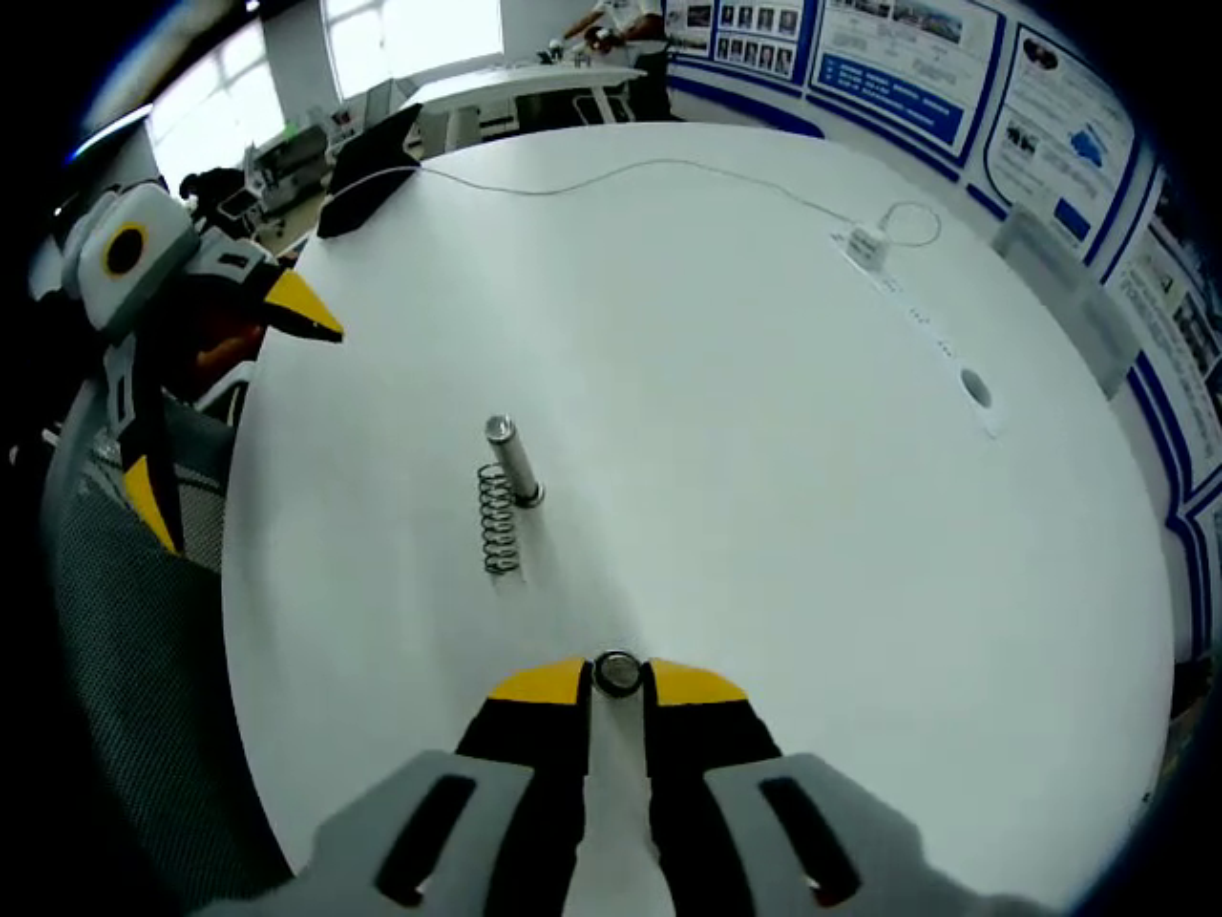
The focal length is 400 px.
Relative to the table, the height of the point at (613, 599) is 0 mm.
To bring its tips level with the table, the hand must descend 37 mm.
